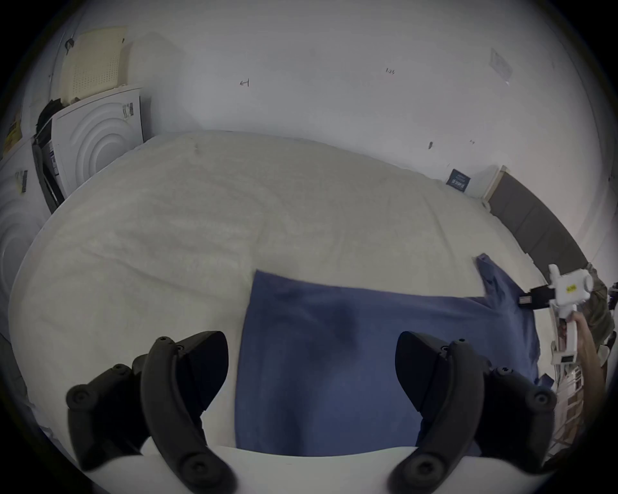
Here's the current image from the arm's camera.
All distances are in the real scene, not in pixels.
What's the length of the vector from the spot at (314,275) to the spot at (429,292)?
Answer:
~183mm
Please report how much more distance separates the camera from the spot at (217,198) than from the spot at (429,292).
Answer:
52mm farther.
Looking at this photo, what's the depth of the spot at (307,218)?
Answer:
It's roughly 298mm from the lens.
